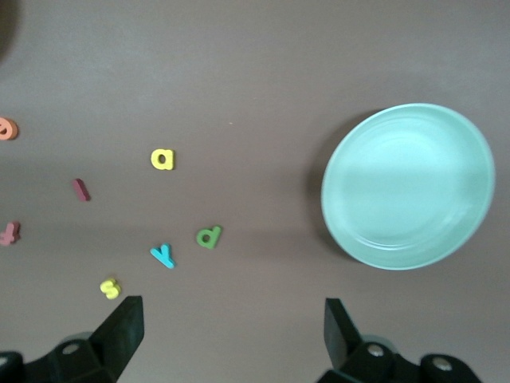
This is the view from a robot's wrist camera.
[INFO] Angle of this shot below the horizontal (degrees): 76
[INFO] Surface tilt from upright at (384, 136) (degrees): 82
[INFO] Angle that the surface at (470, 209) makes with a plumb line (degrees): 52
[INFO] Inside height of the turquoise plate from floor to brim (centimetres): 2.2
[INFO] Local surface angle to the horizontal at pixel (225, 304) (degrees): 0
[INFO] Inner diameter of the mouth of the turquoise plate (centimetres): 19.0
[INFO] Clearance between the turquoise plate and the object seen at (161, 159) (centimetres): 17.7
